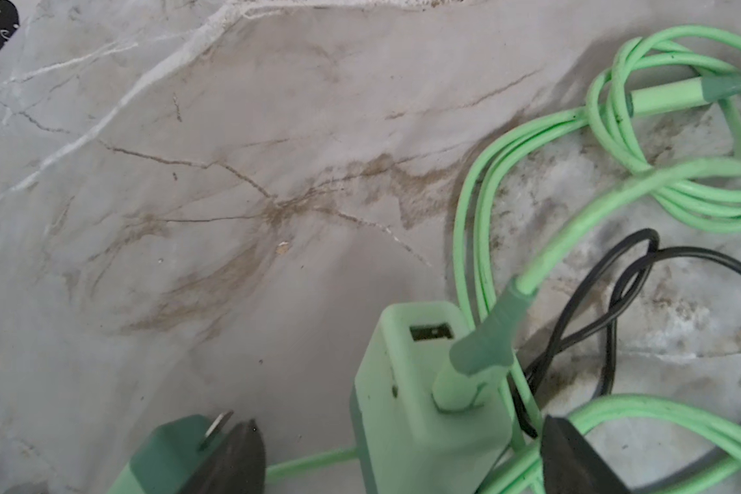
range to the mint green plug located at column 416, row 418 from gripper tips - 0.5 centimeters
